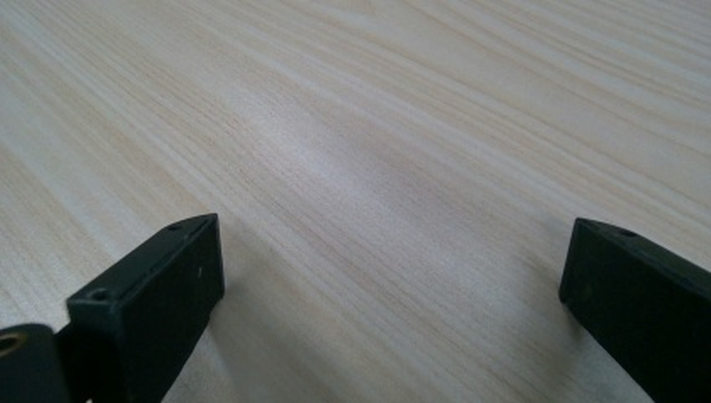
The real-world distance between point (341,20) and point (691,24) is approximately 141 mm.
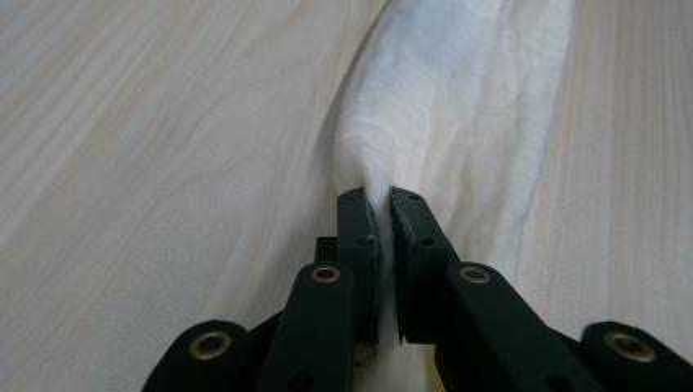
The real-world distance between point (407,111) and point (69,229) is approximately 108 mm.
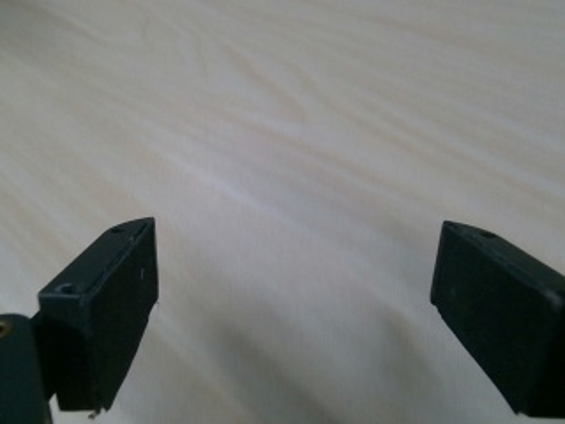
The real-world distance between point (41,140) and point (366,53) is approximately 155 mm.
